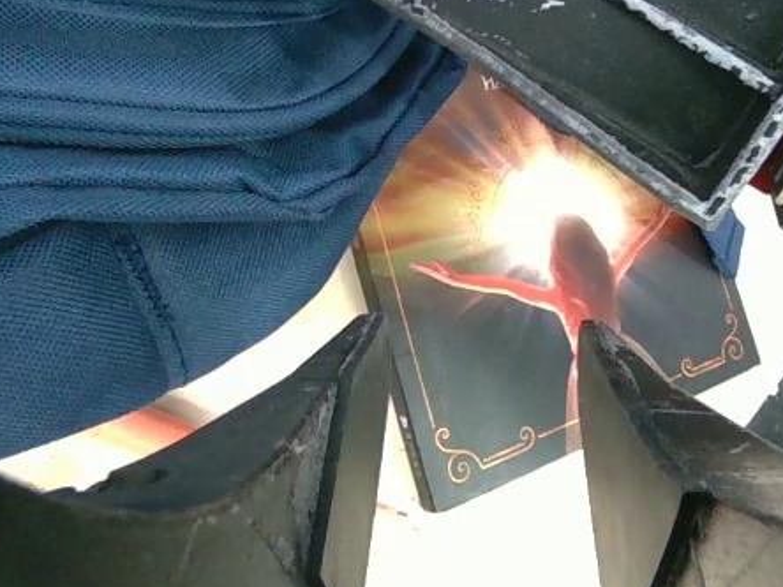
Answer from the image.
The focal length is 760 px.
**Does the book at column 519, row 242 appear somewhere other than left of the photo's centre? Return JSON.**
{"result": "yes"}

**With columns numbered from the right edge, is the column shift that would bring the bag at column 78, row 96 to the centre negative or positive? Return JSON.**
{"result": "negative"}

